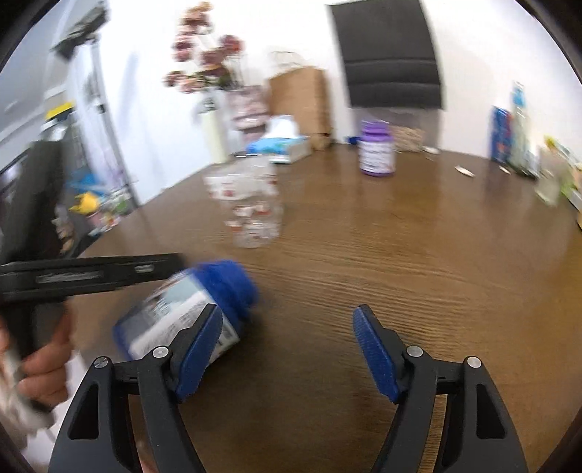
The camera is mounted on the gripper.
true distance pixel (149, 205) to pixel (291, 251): 18.2 inches
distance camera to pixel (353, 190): 13.4 inches
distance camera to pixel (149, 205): 19.7 inches
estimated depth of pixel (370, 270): 7.7 inches
